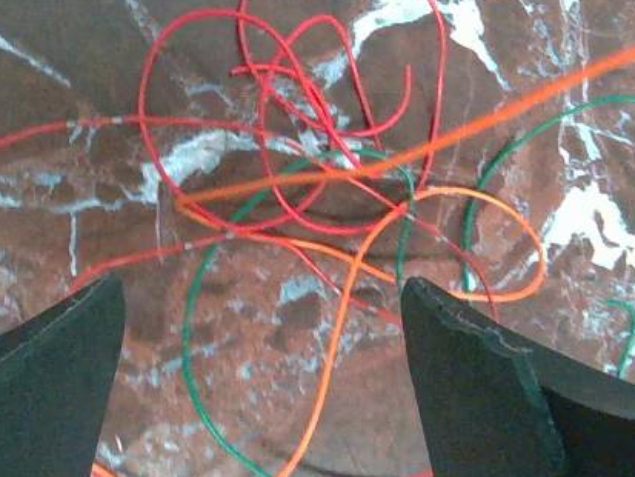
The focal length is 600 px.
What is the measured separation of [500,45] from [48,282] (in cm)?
20.1

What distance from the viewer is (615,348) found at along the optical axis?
0.270 meters

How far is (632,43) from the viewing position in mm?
282

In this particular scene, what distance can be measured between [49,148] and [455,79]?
0.158 meters

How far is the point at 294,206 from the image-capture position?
219 millimetres

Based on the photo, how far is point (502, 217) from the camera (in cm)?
25.1

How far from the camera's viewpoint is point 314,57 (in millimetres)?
224

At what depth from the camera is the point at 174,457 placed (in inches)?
7.87

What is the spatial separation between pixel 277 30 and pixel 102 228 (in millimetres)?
96

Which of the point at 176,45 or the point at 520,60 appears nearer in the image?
the point at 176,45

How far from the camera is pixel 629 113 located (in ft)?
0.916

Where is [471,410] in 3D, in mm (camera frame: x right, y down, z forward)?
(26, 30, 108)

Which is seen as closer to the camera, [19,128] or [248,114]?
[19,128]

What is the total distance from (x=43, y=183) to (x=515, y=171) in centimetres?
18.3

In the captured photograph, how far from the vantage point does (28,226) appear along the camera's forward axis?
0.186 metres

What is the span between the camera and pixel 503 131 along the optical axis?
254 millimetres

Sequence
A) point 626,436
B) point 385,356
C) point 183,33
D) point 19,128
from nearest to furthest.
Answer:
point 626,436
point 19,128
point 183,33
point 385,356

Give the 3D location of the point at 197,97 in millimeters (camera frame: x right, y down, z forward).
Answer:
(-42, -50, 207)

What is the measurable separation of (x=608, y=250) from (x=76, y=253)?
0.718ft

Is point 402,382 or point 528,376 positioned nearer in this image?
point 528,376

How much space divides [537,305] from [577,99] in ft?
0.301

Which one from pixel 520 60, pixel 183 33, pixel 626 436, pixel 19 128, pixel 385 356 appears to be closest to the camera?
pixel 626 436

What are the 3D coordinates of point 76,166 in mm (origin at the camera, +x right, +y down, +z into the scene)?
(-80, -24, 192)
